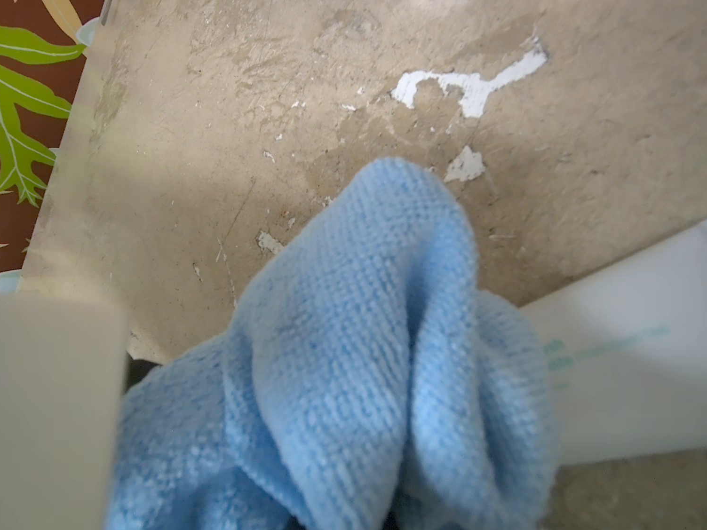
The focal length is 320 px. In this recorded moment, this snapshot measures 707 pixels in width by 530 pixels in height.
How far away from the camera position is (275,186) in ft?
0.613

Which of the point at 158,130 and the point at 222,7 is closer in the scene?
the point at 222,7

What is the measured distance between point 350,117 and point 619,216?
0.121 meters

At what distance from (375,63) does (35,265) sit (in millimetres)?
518

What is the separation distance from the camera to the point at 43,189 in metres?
0.469

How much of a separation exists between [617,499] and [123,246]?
0.348 metres

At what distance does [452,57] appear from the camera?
0.142 meters

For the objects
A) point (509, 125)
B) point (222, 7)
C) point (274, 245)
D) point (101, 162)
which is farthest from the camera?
point (101, 162)

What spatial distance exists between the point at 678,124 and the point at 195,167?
0.849 ft

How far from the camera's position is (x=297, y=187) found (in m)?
0.178

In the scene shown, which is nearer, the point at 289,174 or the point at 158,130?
the point at 289,174

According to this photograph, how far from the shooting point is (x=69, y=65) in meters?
0.458

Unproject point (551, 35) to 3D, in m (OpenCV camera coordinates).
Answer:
(0.074, -0.081, 0.123)

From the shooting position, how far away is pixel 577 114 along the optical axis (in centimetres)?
11.4

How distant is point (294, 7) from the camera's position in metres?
0.205

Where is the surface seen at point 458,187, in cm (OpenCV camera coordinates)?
(4.2, -2.9, 13.1)

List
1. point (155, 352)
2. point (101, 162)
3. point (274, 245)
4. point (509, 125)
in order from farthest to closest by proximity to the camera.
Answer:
point (101, 162) > point (155, 352) > point (274, 245) > point (509, 125)

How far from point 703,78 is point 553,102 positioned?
0.121 ft

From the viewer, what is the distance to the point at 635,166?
104 millimetres

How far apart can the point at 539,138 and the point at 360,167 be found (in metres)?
0.075

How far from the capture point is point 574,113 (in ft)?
0.376

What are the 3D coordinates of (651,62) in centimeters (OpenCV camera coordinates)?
(9.5, -6.1, 10.6)

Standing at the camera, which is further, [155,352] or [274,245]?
[155,352]
